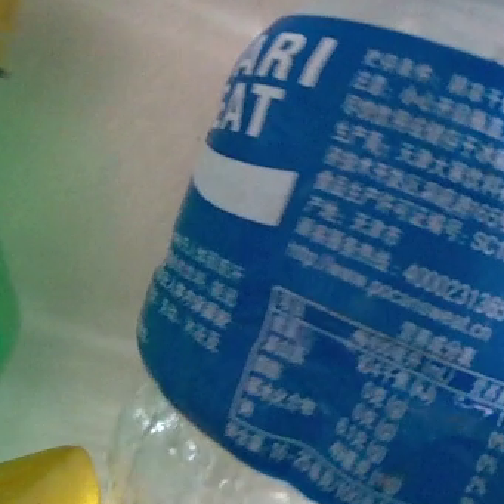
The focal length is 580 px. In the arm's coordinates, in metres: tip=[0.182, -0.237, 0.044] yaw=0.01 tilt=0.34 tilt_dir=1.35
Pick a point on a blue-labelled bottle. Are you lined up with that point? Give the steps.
Blue-labelled bottle: at (398, 293)
Going straight down, the gripper lands at: (330, 410)
Offset right in the picture ~ 0.004 m
Offset up in the picture ~ 0.035 m
Picture right, in the arm's axes = (cos(yaw), sin(yaw)) = (cos(0.01), sin(0.01)) = (1.000, 0.010)
Picture up, in the arm's axes = (-sin(yaw), cos(yaw)) = (-0.010, 1.000)
Move = offset right * picture right + offset up * picture up = 0.004 * (1.000, 0.010) + 0.035 * (-0.010, 1.000) = (0.004, 0.035) m
Goal = tip + move = (0.182, -0.237) + (0.004, 0.035) = (0.186, -0.202) m
Distance to move = sqrt(0.004**2 + 0.035**2) = 0.035 m
Lined up (within 0.02 m)? 0.035 >= 0.02, so no
